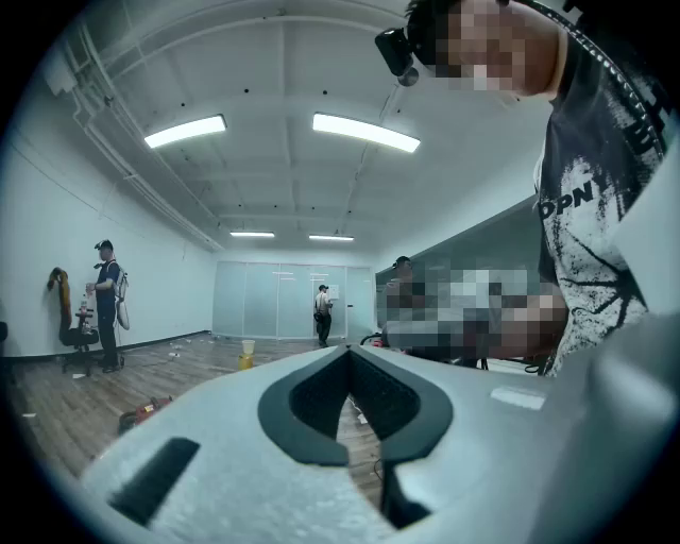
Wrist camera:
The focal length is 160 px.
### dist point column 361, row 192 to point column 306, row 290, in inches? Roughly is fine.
132 inches

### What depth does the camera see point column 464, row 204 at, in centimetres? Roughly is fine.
206 centimetres

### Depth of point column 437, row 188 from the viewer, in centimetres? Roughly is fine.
261 centimetres

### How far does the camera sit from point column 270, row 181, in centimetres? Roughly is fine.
320 centimetres

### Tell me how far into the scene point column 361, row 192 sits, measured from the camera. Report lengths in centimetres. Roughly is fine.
364 centimetres

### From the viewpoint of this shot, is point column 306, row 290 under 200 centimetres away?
no

